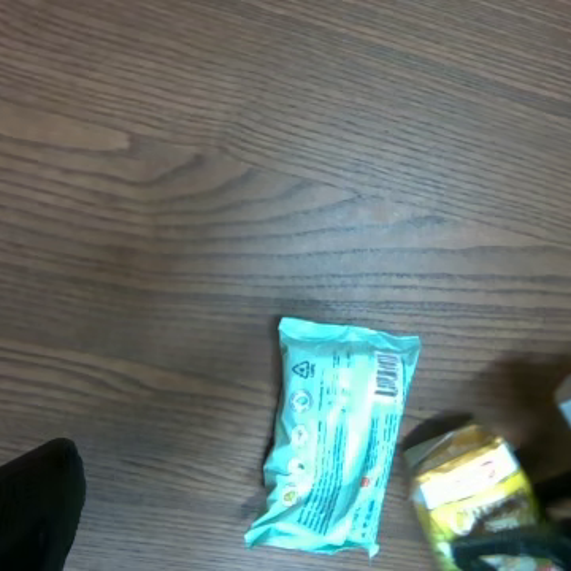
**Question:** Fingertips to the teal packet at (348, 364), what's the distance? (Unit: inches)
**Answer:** 7.5

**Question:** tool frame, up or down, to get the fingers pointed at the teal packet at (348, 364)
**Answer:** down

